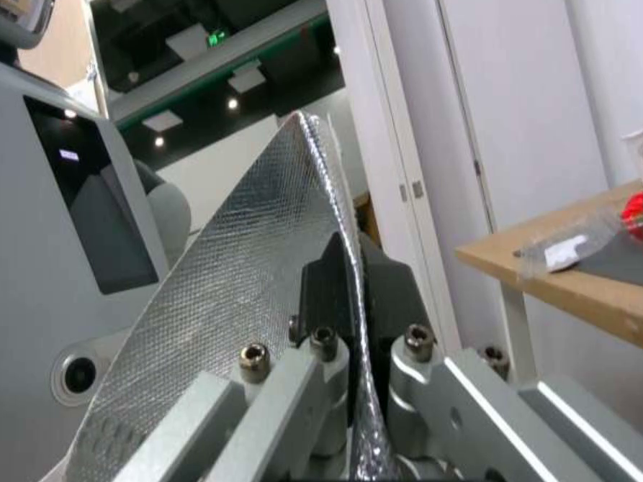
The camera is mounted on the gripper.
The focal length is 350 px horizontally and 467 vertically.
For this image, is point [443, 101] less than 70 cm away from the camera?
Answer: No
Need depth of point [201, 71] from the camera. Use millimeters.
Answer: 3840 mm or so.
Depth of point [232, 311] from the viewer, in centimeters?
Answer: It's roughly 15.9 cm from the lens.
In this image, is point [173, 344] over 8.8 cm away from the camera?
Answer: Yes
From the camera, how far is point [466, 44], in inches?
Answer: Approximately 49.5 in.
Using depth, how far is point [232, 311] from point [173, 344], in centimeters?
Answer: 2.7 cm
